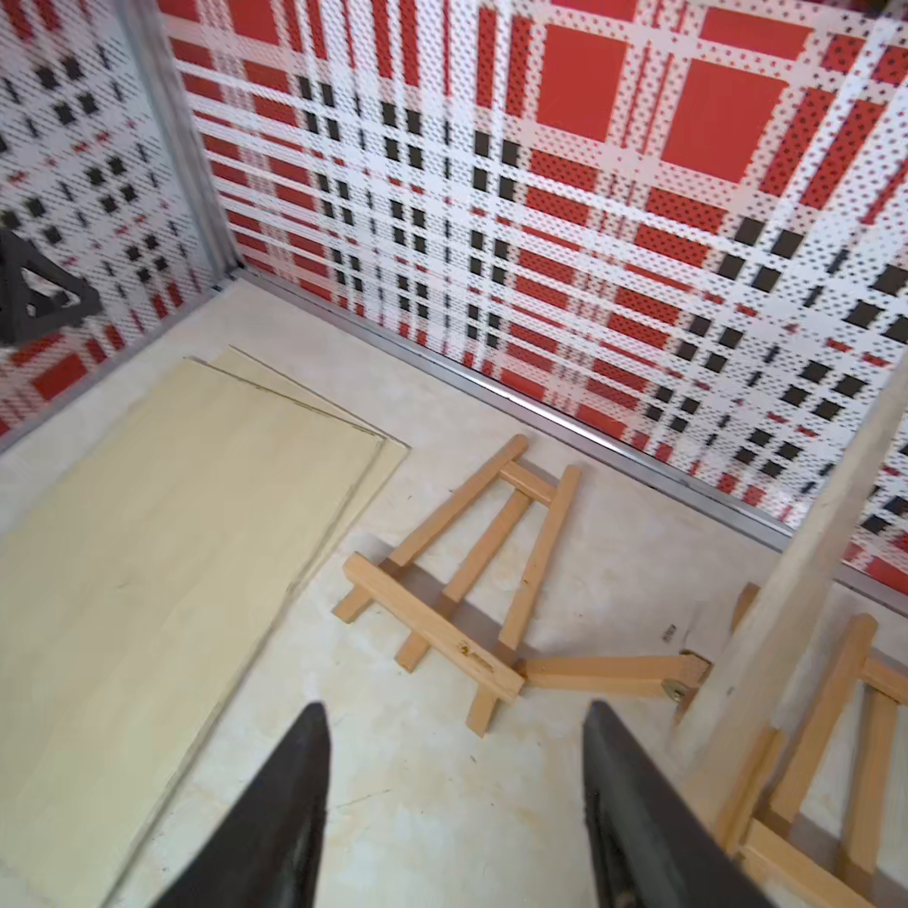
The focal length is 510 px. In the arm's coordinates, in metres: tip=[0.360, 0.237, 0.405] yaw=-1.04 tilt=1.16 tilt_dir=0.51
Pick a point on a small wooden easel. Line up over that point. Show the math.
Small wooden easel: at (455, 645)
Where the gripper would land: (422, 861)
Offset right in the image ≈ 0.022 m
Offset up in the image ≈ 0.139 m
Image right, in the arm's axes = (cos(yaw), sin(yaw)) = (cos(-1.04), sin(-1.04)) = (0.506, -0.862)
Image up, in the arm's axes = (-sin(yaw), cos(yaw)) = (0.862, 0.506)
Move = offset right · image right + offset up · image up = 0.022 · (0.506, -0.862) + 0.139 · (0.862, 0.506) = (0.131, 0.051) m
Goal = tip + move = (0.360, 0.237) + (0.131, 0.051) = (0.491, 0.288) m
Distance to move = √(0.131² + 0.051²) = 0.141 m
Lined up before moving (within 0.02 m)? 0.141 ≥ 0.02, so no
